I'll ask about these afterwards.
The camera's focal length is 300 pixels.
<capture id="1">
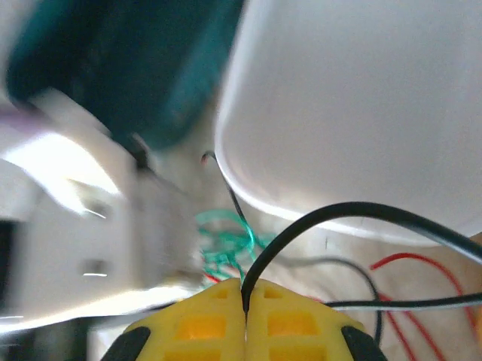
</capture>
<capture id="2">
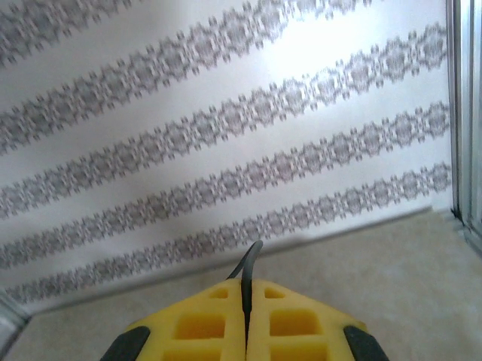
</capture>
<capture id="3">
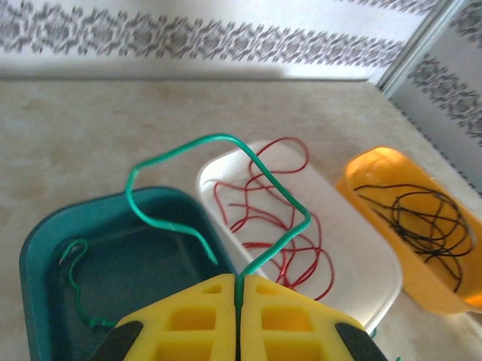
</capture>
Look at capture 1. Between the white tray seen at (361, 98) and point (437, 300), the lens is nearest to point (437, 300).
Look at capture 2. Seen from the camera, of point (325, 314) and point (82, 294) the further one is point (82, 294).
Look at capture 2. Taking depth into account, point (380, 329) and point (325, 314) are 0.50 metres apart.
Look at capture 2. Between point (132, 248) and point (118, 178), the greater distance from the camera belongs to point (132, 248).
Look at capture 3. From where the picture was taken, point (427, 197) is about 0.46 metres away.
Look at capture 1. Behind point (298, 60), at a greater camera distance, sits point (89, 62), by 0.05 metres.
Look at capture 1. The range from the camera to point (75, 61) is 0.28 metres.
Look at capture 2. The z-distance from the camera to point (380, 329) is 0.48 metres.
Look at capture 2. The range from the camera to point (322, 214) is 0.67 metres.
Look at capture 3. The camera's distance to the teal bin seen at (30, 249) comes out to 0.24 metres.
